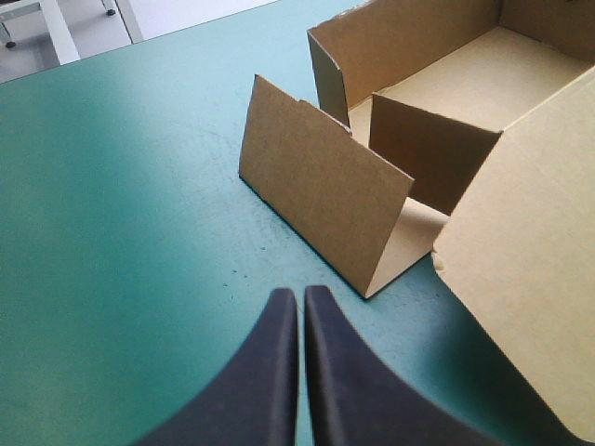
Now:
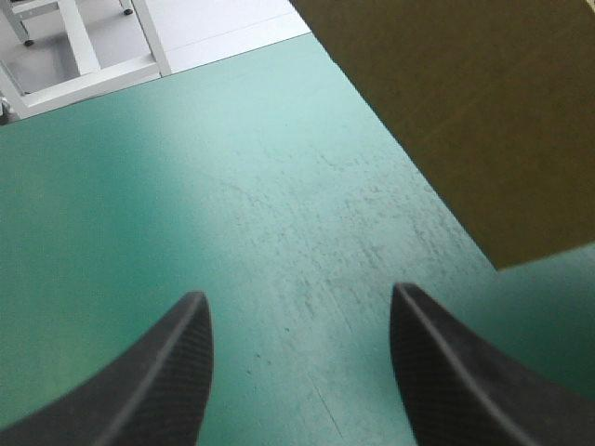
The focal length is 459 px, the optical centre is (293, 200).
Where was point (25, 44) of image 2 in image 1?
[7, 45]
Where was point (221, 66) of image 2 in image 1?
[199, 30]
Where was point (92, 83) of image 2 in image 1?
hidden
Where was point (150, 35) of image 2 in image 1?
[132, 30]
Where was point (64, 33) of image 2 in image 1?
[46, 34]
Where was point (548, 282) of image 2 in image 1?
hidden
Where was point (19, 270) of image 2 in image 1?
[1, 212]
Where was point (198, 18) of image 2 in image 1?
[181, 16]
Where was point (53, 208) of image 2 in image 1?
[34, 158]
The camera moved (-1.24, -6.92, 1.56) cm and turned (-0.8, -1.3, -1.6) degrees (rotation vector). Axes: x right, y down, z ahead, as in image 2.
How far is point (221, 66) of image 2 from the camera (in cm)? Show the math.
In image 1: (199, 30)
Lens distortion: small
Corrected for the turn = (199, 30) rotated by (0.8, 1.3, 1.6) degrees = (214, 21)
Parallax in y = 21 - 66 = -45 px
Pixels from centre = 21 - 200 = -179 px
Depth = (focal length × move down - pixels from centre × move ahead) / parallax = (459 × (-6.92) - (-179) × 1.56) / (-45) = (-3176.28 - (-279.24)) / (-45) = -2897.04 / (-45) = 64.4 cm
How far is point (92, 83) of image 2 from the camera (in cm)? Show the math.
In image 1: hidden, so can't triangulate
Depth ≈ 198.4 cm
